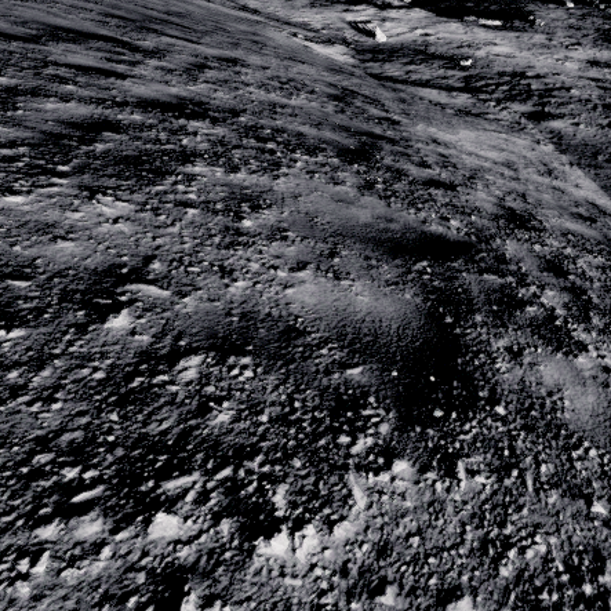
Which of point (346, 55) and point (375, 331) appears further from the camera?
point (346, 55)

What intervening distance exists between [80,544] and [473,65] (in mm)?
25684

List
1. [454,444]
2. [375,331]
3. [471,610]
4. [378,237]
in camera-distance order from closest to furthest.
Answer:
[471,610] → [454,444] → [375,331] → [378,237]

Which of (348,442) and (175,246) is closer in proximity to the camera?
(348,442)

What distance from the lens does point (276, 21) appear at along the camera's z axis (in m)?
20.1

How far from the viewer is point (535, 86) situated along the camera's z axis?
20809 millimetres

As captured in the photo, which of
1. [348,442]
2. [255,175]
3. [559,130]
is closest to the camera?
[348,442]

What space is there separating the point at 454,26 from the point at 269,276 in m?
32.1

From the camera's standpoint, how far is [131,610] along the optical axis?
94 centimetres

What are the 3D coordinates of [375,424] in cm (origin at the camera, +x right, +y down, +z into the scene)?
(27, 46, 166)

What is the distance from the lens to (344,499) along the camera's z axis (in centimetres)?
134

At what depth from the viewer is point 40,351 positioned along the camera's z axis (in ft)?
4.89

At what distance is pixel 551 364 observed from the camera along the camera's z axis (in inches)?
98.4

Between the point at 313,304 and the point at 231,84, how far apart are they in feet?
18.2

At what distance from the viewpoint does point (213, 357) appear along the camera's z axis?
5.62 ft

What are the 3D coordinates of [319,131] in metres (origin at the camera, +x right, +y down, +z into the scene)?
(0.19, -2.29, 6.04)

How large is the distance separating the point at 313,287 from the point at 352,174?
266 cm

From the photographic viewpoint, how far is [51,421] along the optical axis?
1.28 meters

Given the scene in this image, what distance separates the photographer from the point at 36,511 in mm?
1061

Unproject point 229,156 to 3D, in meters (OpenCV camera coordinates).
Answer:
(-0.65, -1.27, 3.92)

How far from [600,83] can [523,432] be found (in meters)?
30.0

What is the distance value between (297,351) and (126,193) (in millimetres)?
1548

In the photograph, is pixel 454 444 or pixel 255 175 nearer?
pixel 454 444
